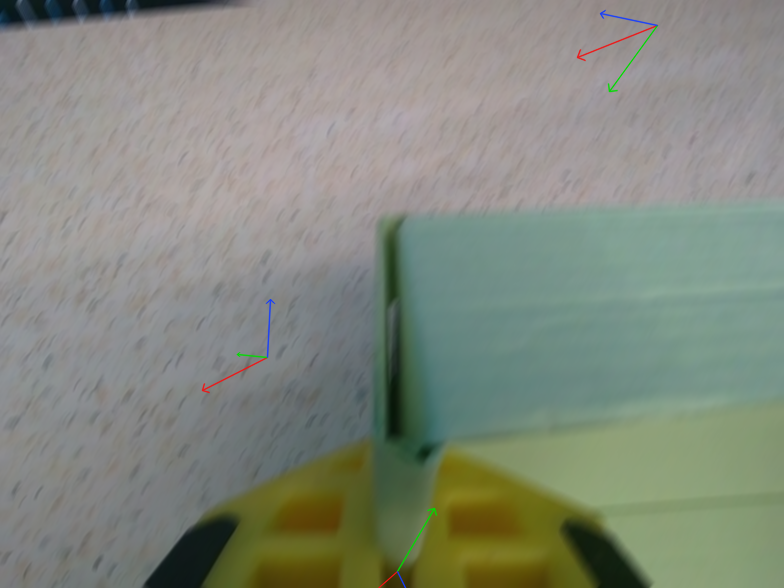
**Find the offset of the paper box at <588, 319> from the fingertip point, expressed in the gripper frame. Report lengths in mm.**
22 mm right, then 44 mm up, then 18 mm back

